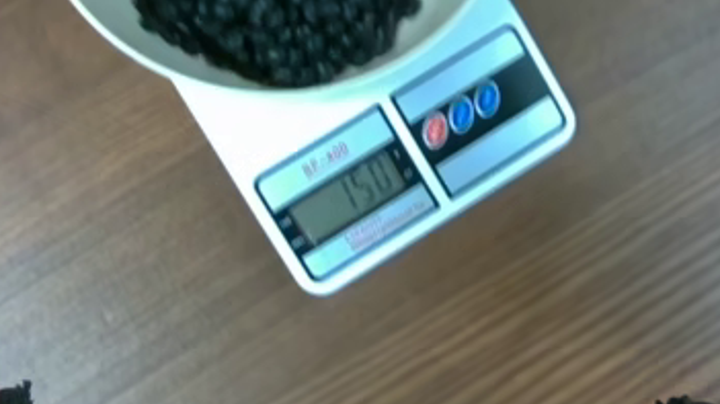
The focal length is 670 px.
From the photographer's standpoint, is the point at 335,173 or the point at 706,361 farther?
the point at 706,361

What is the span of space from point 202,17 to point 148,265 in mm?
120

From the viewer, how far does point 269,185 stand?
298mm

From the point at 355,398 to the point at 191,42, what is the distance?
178 millimetres

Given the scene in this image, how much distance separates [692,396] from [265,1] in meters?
0.28

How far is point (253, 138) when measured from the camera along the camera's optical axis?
0.30 meters

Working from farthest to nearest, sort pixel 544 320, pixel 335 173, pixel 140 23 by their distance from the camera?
pixel 544 320
pixel 335 173
pixel 140 23

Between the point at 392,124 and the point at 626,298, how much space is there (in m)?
0.15

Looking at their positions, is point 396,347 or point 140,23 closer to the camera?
point 140,23

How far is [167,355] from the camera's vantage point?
1.027ft

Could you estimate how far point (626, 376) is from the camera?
0.33m

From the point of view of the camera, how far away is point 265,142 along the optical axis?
29.8 cm

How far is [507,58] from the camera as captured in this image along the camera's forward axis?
0.31 meters

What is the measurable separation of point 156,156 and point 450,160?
13.9cm

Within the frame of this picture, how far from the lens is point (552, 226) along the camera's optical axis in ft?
1.08

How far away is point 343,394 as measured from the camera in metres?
0.32

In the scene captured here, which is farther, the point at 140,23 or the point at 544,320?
the point at 544,320

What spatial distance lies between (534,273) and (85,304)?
21.5 centimetres

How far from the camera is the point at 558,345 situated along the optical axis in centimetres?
32.6

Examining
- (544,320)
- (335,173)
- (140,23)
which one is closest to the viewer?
(140,23)

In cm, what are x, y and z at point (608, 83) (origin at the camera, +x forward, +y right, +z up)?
(33.5, 12.5, 6.0)

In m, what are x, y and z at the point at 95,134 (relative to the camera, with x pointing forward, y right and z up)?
(0.317, -0.126, 0.032)

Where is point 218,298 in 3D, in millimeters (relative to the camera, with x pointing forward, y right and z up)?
(316, -67, -45)
